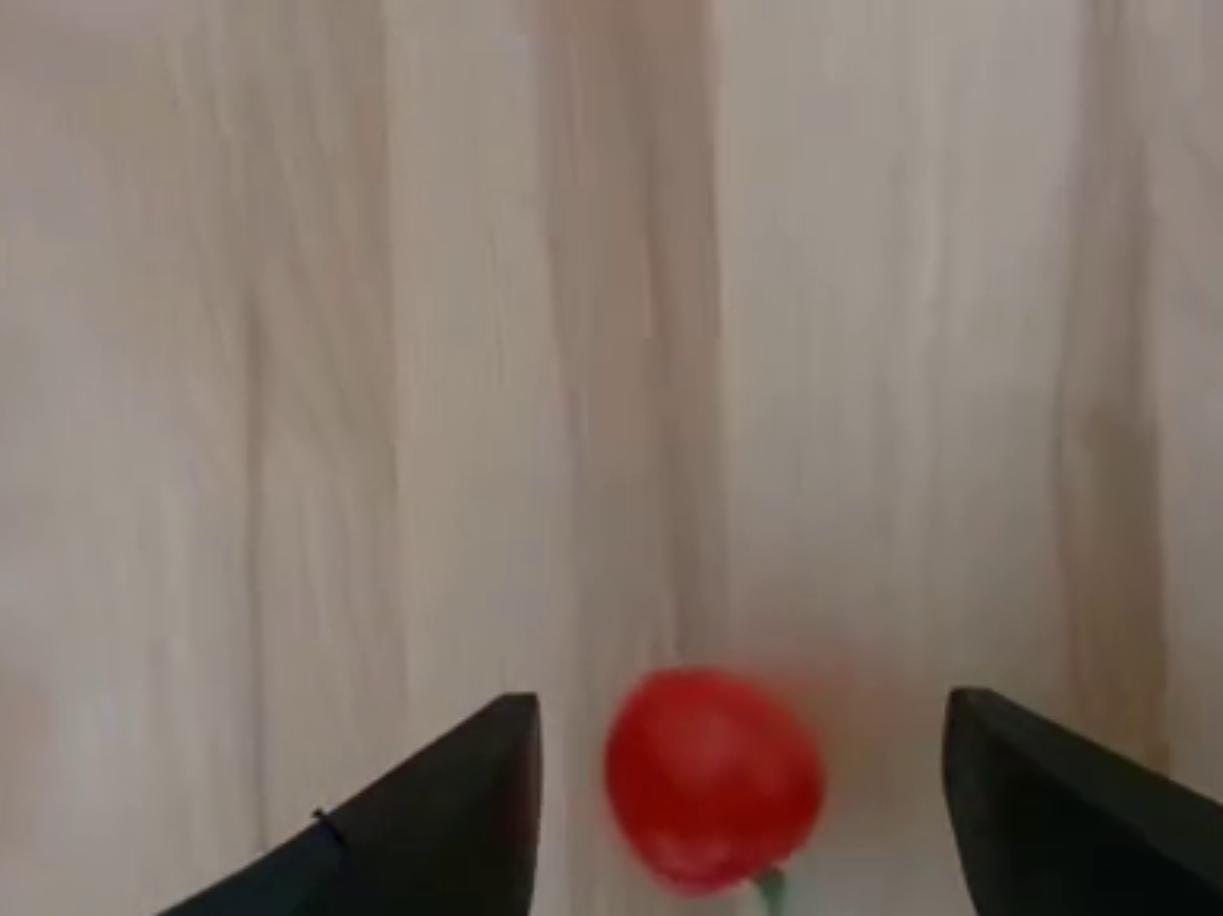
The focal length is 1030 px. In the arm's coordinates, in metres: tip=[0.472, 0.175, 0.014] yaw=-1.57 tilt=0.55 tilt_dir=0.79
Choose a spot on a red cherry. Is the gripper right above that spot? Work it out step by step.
Red cherry: at (712, 762)
Going straight down, the gripper lands at: (754, 727)
Gap right in the picture ≈ -0.003 m
Gap up in the picture ≈ -0.004 m
Picture right, in the arm's axes = (cos(yaw), sin(yaw)) = (cos(-1.57), sin(-1.57)) = (0.001, -1.000)
Picture up, in the arm's axes = (-sin(yaw), cos(yaw)) = (1.000, 0.001)
Move = gap right * picture right + gap up * picture up = -0.003 * (0.001, -1.000) + (-0.004) * (1.000, 0.001) = (-0.004, 0.003) m
New position = tip + move = (0.472, 0.175) + (-0.004, 0.003) = (0.468, 0.178) m
Length of the move = sqrt((-0.004)^2 + 0.003^2) = 0.005 m
Lined up (within 0.02 m)? 0.005 < 0.02, so yes
